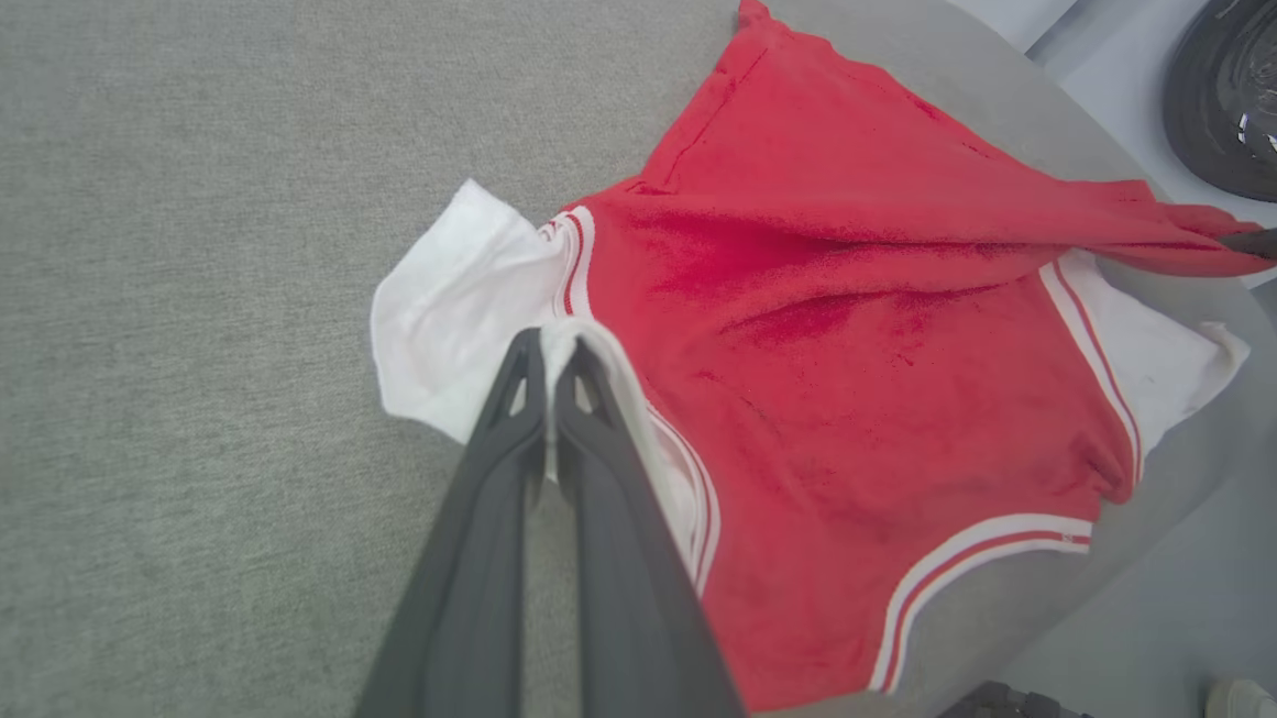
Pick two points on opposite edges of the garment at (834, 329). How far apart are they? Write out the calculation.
Actual size ≈ 26.5 cm
Edges: (642, 171), (1089, 539)
Apparent size = √((1089 - 642)² + (539 - 171)²) = 579 px
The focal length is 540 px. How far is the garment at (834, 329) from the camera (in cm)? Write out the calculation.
Depth = focal length × actual size / apparent size = 540 × 26.5 / 579 = 24.7 cm
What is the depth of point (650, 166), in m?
0.255
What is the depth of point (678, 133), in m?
0.274
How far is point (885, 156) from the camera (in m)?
0.316
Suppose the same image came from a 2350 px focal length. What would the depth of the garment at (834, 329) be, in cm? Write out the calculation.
Depth = focal length × actual size / apparent size = 2350 × 26.5 / 579 = 107.6 cm
